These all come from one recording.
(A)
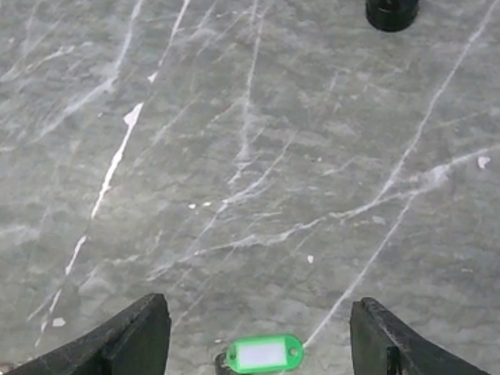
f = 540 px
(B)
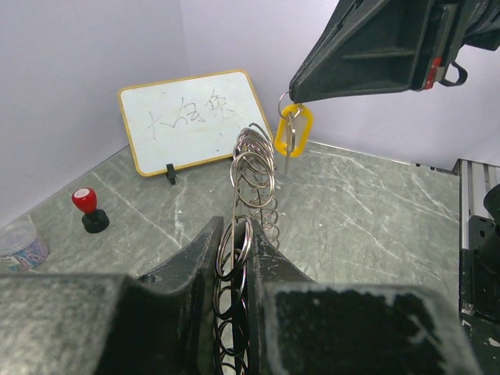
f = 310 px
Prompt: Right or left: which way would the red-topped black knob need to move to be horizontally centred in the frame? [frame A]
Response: Left

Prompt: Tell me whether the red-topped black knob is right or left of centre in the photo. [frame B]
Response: Left

